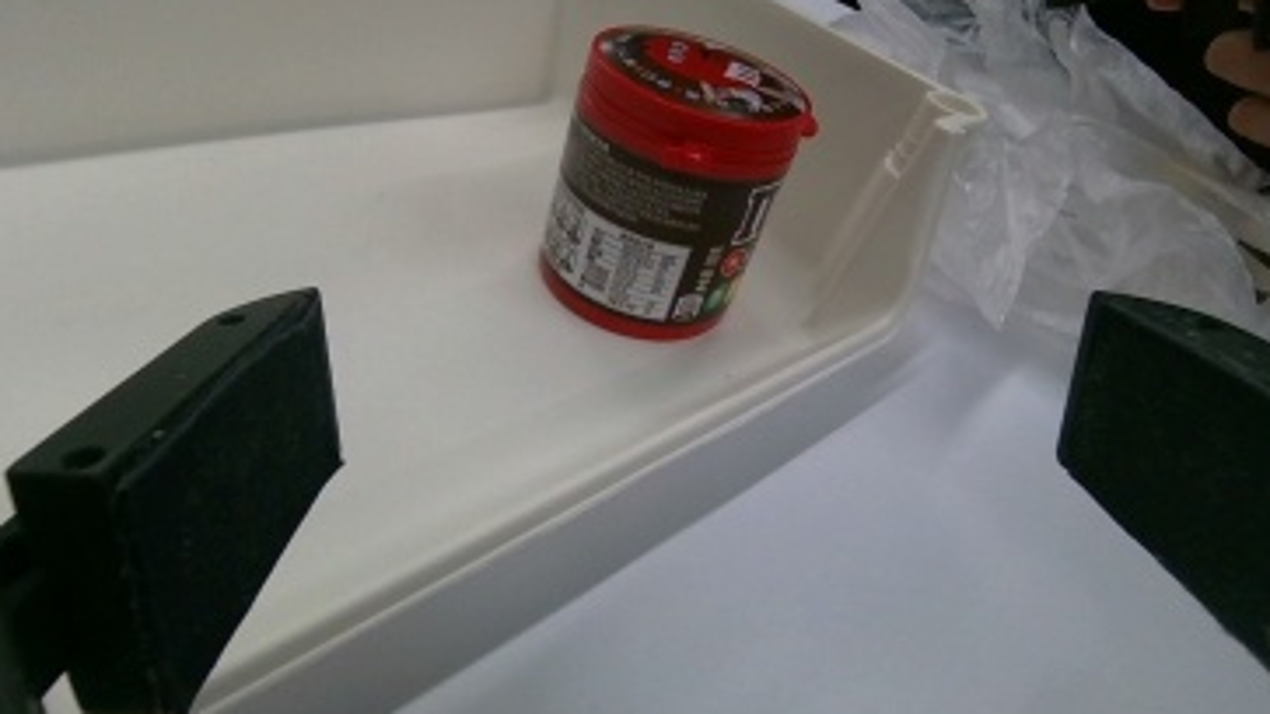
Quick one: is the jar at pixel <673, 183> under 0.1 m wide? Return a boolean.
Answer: true
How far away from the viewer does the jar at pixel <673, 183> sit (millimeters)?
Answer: 202 mm
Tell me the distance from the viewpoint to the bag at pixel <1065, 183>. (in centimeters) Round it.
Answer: 24 cm
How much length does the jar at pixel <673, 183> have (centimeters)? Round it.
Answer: 9 cm
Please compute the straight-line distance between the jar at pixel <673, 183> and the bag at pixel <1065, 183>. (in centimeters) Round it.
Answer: 13 cm
